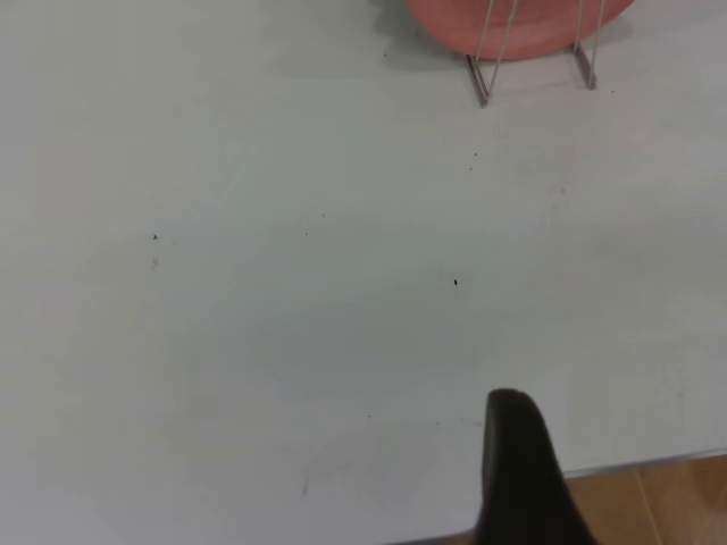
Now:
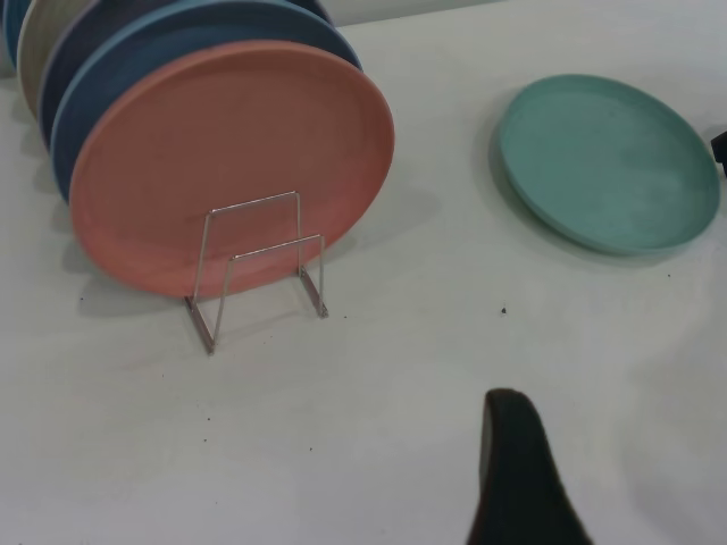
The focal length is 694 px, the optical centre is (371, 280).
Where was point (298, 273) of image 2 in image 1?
[573, 49]
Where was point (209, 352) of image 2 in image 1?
[482, 105]
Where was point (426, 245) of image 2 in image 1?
[707, 39]
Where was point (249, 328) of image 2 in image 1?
[520, 91]
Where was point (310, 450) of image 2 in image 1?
[562, 191]
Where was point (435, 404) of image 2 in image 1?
[691, 174]
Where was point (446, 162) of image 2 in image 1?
out of view
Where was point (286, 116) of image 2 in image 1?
out of view
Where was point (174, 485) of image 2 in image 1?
[443, 197]
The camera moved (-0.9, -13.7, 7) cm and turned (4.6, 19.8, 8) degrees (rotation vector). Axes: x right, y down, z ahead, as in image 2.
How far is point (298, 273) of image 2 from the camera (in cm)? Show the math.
Match in image 1: (573, 49)
Lens distortion: small
Without the rotation = (573, 49) rotated by (-4.6, -19.8, -8) degrees = (298, 108)
Parallax in y = 108 - 273 = -165 px
Pixels from centre = 108 - 280 = -172 px
Depth = (focal length * move down - pixels from centre * move ahead) / parallax = (694 * (-13.7) - (-172) * 7) / (-165) = (-9507.8 - (-1204)) / (-165) = -8303.8 / (-165) = 50.3 cm
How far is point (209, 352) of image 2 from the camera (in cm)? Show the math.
Match in image 1: (482, 105)
Lens distortion: small
Without the rotation = (482, 105) rotated by (-4.6, -19.8, -8) degrees = (219, 165)
Parallax in y = 165 - 352 = -187 px
Pixels from centre = 165 - 280 = -115 px
Depth = (focal length * move down - pixels from centre * move ahead) / parallax = (694 * (-13.7) - (-115) * 7) / (-187) = (-9507.8 - (-805)) / (-187) = -8702.8 / (-187) = 46.5 cm
